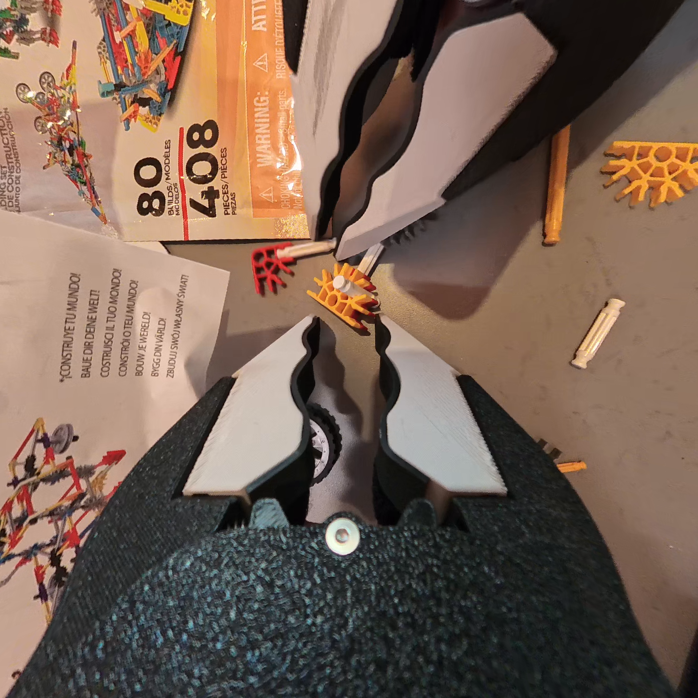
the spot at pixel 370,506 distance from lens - 6.4 inches.
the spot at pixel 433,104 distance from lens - 3.3 inches.
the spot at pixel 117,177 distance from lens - 6.8 inches.
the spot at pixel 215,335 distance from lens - 3.6 inches.
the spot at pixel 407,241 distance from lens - 5.9 inches.
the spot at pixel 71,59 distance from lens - 6.6 inches.
